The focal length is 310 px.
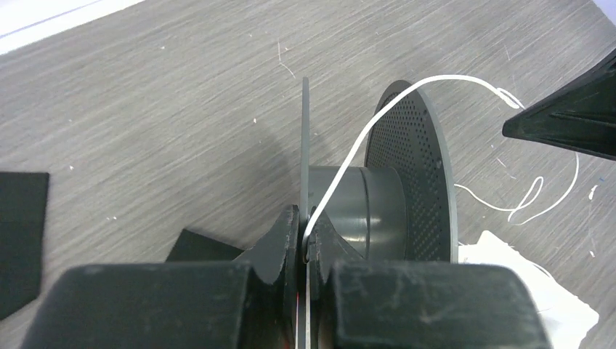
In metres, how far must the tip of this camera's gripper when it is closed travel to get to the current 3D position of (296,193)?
0.219

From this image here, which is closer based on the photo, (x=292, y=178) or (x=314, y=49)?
(x=292, y=178)

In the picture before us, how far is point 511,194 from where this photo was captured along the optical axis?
0.422 metres

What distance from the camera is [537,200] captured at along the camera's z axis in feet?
1.402

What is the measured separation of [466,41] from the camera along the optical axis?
476 millimetres

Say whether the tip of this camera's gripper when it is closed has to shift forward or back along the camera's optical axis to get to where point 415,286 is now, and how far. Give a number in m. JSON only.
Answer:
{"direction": "back", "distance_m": 0.117}

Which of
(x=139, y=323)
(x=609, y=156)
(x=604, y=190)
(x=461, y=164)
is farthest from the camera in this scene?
(x=604, y=190)

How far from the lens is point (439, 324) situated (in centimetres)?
3.0

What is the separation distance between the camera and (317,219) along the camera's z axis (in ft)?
0.399

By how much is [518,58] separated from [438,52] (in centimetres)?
14.0

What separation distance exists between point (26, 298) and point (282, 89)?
13.32 inches

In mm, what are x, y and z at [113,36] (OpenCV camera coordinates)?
(-235, -169, 376)

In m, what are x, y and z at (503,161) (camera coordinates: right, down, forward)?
(0.271, -0.021, 0.433)

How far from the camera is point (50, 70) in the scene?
35.2 cm

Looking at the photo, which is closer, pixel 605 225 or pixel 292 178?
pixel 292 178

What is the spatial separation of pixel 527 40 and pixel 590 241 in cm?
31.9

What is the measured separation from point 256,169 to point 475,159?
29.5 centimetres

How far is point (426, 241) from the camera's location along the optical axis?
5.82 inches

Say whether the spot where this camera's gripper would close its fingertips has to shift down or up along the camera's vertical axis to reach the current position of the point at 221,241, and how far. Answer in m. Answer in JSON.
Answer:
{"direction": "down", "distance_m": 0.053}

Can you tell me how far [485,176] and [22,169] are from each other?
0.546 m

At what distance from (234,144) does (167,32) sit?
0.558ft

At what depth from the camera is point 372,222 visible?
6.61 inches

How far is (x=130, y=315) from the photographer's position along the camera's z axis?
0.030 meters

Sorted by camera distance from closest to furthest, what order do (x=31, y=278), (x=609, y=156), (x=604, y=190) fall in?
(x=609, y=156) → (x=31, y=278) → (x=604, y=190)

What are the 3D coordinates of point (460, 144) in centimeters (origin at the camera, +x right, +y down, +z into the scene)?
(20.8, -4.4, 42.7)

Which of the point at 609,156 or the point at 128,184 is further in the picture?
the point at 128,184

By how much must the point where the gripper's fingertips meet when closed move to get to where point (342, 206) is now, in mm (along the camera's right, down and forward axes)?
(21, -2, 20)
